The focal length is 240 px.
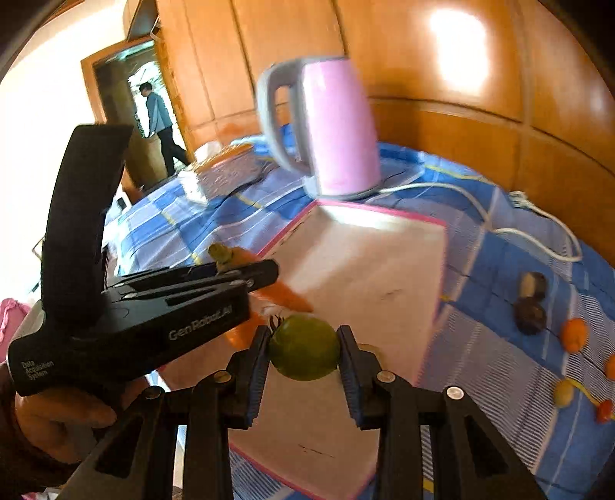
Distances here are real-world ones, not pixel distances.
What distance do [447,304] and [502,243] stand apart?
0.136 metres

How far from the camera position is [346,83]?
0.849 feet

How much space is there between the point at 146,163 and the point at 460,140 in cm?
430.6

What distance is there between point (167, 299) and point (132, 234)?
58.2 centimetres

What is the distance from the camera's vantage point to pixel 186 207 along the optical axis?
526 millimetres

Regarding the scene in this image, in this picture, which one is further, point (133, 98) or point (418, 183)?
point (133, 98)

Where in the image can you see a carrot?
(286, 297)

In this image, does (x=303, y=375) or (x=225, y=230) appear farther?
(x=225, y=230)

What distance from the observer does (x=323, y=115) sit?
0.286 metres

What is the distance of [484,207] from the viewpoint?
30.6 centimetres

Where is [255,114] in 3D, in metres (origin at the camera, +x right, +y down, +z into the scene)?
(-0.166, -0.542, 0.700)

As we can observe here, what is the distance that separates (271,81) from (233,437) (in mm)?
389

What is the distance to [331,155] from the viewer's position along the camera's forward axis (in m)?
0.325

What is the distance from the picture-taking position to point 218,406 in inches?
2.48

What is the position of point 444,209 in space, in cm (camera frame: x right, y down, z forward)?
(20.4, -8.4, 28.7)

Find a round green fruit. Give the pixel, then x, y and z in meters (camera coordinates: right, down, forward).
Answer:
(303, 347), at (0.001, 0.034, 0.096)

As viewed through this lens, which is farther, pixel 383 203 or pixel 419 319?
pixel 383 203

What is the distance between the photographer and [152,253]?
38.3cm

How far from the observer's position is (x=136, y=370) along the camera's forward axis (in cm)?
6.1
